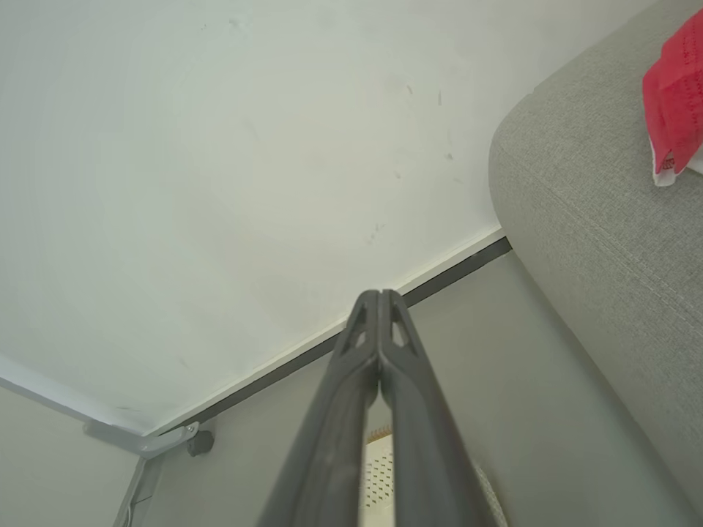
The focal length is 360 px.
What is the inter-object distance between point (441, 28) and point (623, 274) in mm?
425

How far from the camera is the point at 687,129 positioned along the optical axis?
0.537ft

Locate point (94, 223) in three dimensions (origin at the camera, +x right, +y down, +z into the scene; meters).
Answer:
(-0.444, -0.069, 0.654)

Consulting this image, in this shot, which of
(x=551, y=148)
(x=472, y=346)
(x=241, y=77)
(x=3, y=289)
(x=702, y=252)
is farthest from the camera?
(x=3, y=289)

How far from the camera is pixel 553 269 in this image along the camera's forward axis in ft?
1.071

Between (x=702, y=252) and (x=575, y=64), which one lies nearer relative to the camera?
(x=702, y=252)

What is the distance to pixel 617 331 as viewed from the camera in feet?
0.784

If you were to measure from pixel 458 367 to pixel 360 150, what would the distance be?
41.1 cm

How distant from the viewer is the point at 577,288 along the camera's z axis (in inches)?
11.24

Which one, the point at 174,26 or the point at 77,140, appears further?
the point at 77,140

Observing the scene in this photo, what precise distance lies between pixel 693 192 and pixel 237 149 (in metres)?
0.564

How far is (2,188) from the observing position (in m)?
0.612

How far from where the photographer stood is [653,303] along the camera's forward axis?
0.656ft

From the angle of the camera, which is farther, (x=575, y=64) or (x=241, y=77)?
(x=241, y=77)

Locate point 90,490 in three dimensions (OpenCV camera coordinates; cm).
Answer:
(-62.4, 54.3, 89.0)

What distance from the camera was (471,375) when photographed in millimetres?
593

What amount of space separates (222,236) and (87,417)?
0.661m

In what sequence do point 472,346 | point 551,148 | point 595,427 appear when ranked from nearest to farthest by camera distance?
point 551,148, point 595,427, point 472,346

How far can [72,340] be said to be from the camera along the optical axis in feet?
2.734

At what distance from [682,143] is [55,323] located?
1038 millimetres

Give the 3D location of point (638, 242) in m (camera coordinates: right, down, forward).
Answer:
(0.190, -0.014, 0.215)

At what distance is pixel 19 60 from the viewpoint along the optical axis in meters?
0.495

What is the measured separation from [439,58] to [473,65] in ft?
0.173
